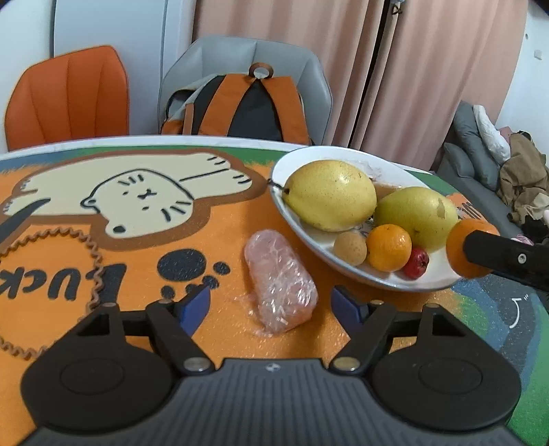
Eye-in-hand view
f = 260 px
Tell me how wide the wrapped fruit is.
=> 3.7 cm
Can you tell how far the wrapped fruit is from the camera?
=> 15.9 cm
